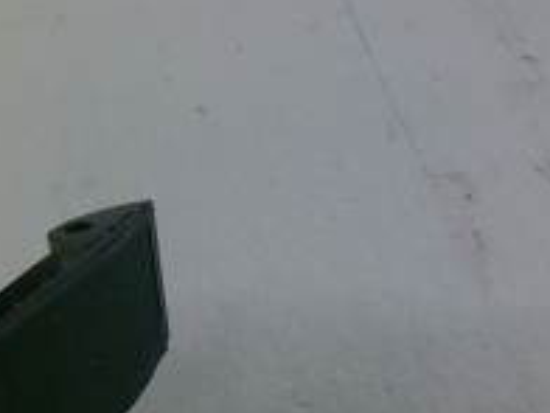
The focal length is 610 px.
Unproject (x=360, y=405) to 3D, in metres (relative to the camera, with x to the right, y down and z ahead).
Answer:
(0.020, 0.047, 0.143)

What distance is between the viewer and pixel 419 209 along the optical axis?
0.177 metres

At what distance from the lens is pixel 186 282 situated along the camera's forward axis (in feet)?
0.533

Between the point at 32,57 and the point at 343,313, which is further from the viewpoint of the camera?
the point at 32,57

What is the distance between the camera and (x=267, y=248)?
0.169 meters

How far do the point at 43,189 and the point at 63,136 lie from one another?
2.0 centimetres

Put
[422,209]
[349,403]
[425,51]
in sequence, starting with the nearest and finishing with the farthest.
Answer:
[349,403], [422,209], [425,51]

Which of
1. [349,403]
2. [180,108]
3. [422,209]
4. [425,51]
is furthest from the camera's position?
[425,51]

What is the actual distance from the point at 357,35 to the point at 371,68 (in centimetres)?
1.9

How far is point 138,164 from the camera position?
0.609 ft

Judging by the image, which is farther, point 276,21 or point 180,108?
point 276,21

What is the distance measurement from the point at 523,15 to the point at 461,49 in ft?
0.131

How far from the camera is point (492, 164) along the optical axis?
7.38 inches

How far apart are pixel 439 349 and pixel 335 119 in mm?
83

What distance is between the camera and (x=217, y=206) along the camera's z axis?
0.581 feet

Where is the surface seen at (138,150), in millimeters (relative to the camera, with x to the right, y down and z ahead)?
(-38, -17, 189)

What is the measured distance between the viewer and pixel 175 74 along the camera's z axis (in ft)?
0.684

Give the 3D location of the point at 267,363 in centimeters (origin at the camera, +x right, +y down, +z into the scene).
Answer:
(-0.1, 3.8, 14.9)

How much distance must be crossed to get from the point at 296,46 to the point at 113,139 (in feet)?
0.234

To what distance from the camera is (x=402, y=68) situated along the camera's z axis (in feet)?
0.701

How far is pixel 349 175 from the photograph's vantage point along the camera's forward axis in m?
0.184

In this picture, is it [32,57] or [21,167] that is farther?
[32,57]

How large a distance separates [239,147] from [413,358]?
82mm
